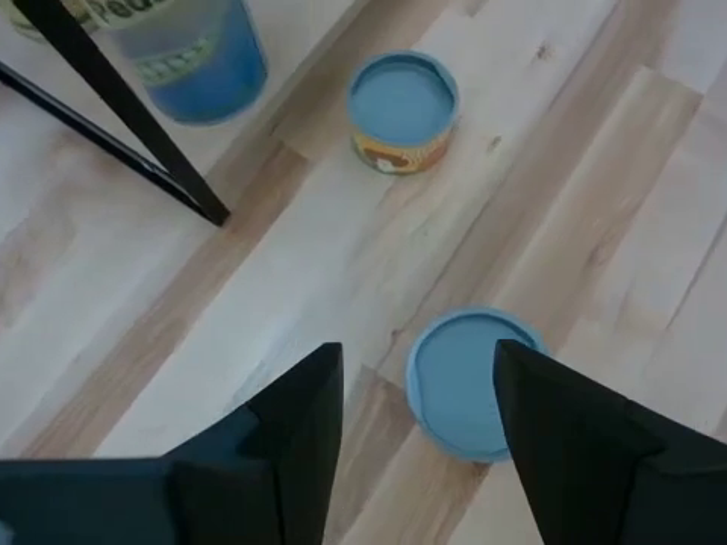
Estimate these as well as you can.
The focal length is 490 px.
Work out how far the blue-topped can near (188, 40) is from the camera's viewpoint. In millimeters, please. Tell me briefly.

Looks like 206 mm.

Verify: TCP axis passes within 50 mm of the blue-topped can near (188, 40). Reply YES or NO.

NO.

